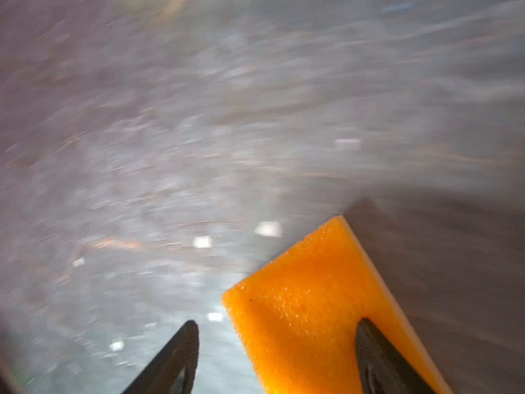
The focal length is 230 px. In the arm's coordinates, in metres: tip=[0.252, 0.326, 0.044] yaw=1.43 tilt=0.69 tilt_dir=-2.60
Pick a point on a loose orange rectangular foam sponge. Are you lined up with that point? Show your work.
Loose orange rectangular foam sponge: pixel (304, 305)
Where the gripper would land if lowered vertically: (278, 326)
Offset right in the picture ≈ 0.012 m
Offset up in the picture ≈ 0.011 m
Picture right, in the arm's axes = (cos(yaw), sin(yaw)) = (cos(1.43), sin(1.43)) = (0.140, 0.990)
Picture up, in the arm's axes = (-sin(yaw), cos(yaw)) = (-0.990, 0.140)
Move = offset right × picture right + offset up × picture up = 0.012 × (0.140, 0.990) + 0.011 × (-0.990, 0.140) = (-0.009, 0.013) m
Target = tip + move = (0.252, 0.326) + (-0.009, 0.013) = (0.243, 0.339) m
Distance to move = √((-0.009)² + 0.013²) = 0.016 m
Lined up (within 0.02 m)? 0.016 < 0.02, so yes
